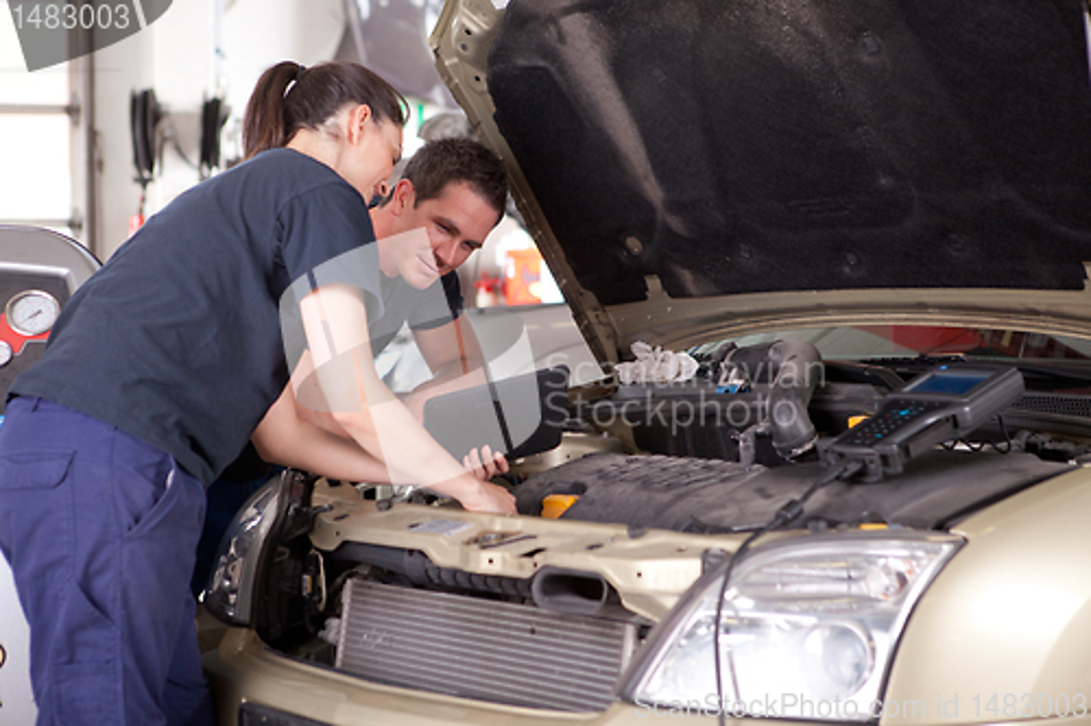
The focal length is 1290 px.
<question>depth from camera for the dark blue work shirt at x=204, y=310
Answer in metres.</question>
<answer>1.80</answer>
